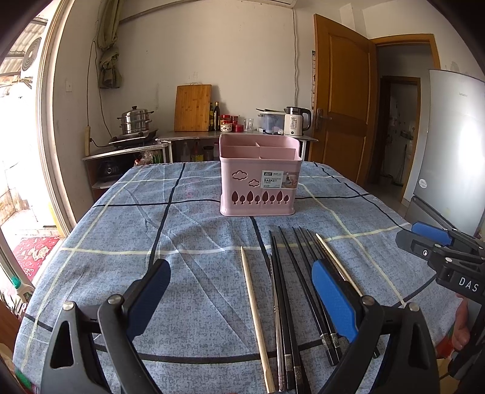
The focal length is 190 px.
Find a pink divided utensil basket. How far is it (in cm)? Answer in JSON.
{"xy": [260, 167], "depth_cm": 31.2}
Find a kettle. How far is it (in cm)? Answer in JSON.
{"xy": [293, 118], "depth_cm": 122.7}
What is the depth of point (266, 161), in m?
0.31
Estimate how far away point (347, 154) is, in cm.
154.2
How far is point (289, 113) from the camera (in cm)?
124.6
